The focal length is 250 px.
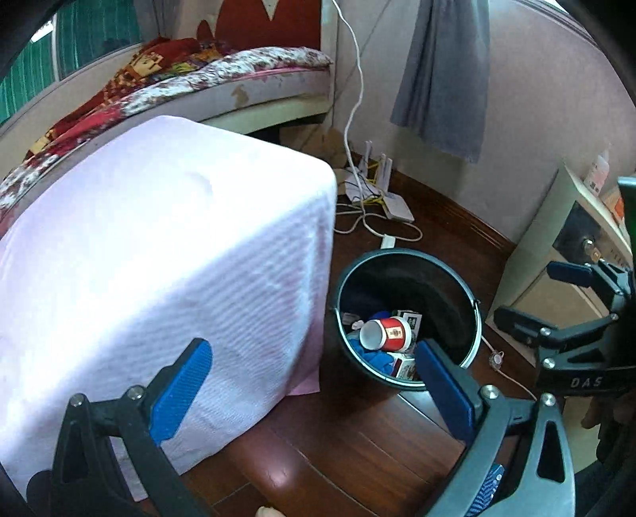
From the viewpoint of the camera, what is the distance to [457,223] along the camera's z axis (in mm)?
812

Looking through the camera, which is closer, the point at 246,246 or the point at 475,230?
the point at 246,246

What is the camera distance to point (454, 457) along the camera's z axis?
1.168 ft

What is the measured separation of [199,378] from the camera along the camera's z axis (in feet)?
0.318

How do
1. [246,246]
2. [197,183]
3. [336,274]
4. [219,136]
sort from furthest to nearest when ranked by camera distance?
1. [336,274]
2. [219,136]
3. [197,183]
4. [246,246]

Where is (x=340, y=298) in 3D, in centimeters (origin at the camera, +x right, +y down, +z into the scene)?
(4.4, 4.0, 35.7)

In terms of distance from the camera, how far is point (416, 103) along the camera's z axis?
0.551m

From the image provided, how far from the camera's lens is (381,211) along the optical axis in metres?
0.848

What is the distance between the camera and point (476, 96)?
39.3 centimetres

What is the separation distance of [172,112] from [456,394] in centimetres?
76.0

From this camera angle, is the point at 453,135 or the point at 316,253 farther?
the point at 453,135

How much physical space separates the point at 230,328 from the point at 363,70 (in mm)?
1020

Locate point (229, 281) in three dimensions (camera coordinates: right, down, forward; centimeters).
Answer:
(-5.7, 0.7, 16.3)

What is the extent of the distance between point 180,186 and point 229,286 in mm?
103

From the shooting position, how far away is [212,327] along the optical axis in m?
0.174

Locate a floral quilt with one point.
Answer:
(190,75)

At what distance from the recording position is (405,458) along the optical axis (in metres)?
0.374

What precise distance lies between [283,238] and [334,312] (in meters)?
0.173
